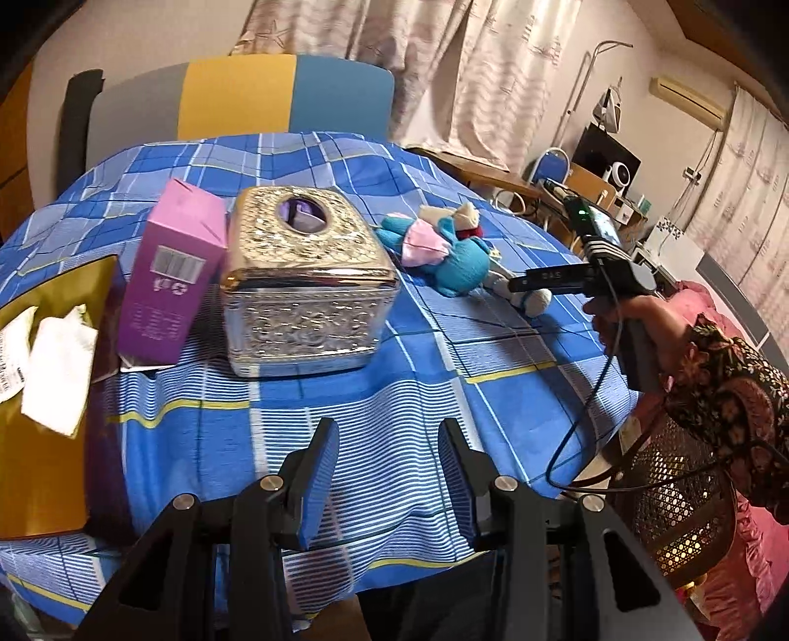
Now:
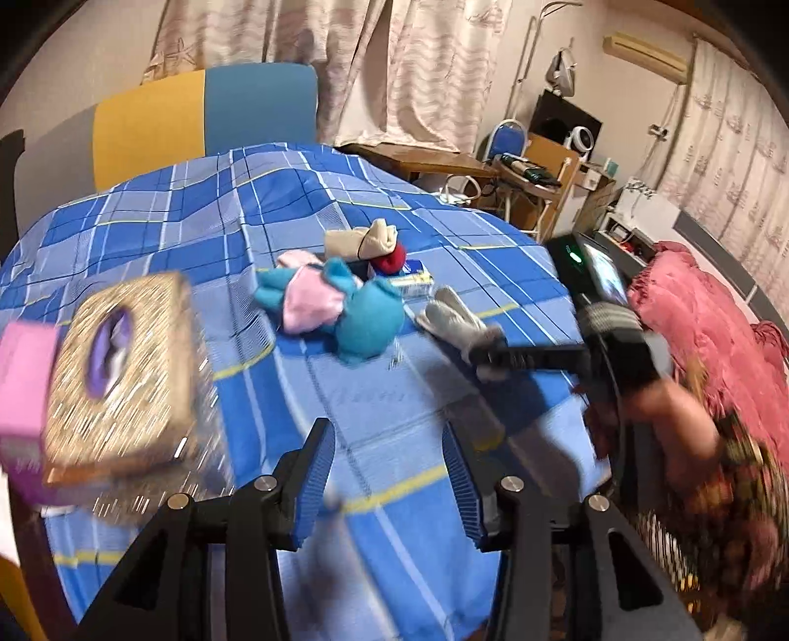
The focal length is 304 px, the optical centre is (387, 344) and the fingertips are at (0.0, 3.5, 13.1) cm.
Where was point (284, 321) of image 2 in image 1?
[402, 254]
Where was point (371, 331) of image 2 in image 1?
[468, 271]
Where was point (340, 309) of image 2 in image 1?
[447, 253]
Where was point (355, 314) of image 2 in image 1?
[459, 257]
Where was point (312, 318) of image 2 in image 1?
[425, 256]
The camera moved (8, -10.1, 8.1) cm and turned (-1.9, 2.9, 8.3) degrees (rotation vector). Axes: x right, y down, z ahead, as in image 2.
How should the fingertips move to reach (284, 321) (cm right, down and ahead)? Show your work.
Same point in image 1: (402, 254)
Lens distortion: small
With the camera's turn undone = (402, 254) rotated by (1.9, -2.9, -8.3) degrees = (373, 243)
Parallax in x = 373 - 284 = 89 px
Pixels from centre = 373 - 387 = -14 px
Depth = (focal length × move right - pixels from centre × move ahead) / parallax = (304 × 8 - (-14) × 8.1) / 89 = (2432 - (-113.4)) / 89 = 2545.4 / 89 = 28.6 cm
Right of the camera ≈ -10.1 cm
Down from the camera ≈ -2.2 cm
Offset = (right, down, depth) - fingertips = (-10.1, -2.2, 28.6) - (0.0, 3.5, 13.1) = (-10.1, -5.7, 15.5) cm
Between the fingers? no
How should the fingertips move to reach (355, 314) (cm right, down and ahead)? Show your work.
Same point in image 1: (459, 257)
Lens distortion: too large to triangulate
Depth ≈ 26.8 cm
Right of the camera = (x - centre x) × depth / focal length = (355 - 387) × 26.8 / 304 = -2.8 cm
Down from the camera = (y - centre y) × depth / focal length = (314 - 344) × 26.8 / 304 = -2.6 cm
Offset = (right, down, depth) - fingertips = (-2.8, -2.6, 26.8) - (0.0, 3.5, 13.1) = (-2.8, -6.1, 13.7) cm
Between the fingers? no
